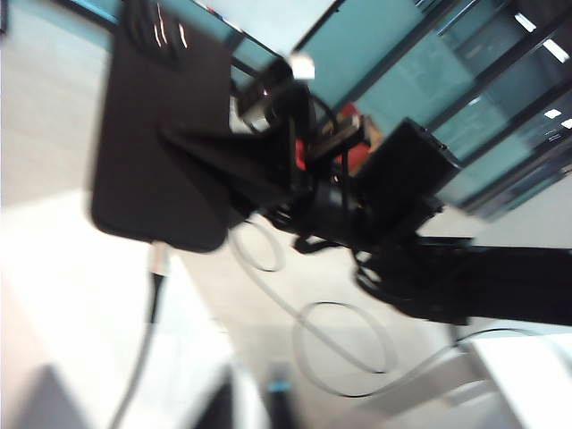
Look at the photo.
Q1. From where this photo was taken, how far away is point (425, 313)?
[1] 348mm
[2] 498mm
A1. [1]

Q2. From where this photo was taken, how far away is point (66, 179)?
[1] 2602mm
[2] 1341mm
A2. [2]

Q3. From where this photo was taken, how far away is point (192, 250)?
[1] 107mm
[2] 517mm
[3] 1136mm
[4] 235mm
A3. [4]

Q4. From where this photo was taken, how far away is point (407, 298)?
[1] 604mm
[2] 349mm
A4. [2]

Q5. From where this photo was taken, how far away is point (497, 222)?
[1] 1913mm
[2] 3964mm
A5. [2]

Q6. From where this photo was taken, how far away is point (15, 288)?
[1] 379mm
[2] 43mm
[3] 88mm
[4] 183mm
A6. [1]

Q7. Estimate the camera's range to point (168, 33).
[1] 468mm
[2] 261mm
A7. [2]

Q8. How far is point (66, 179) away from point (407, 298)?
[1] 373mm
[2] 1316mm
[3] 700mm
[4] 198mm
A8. [2]

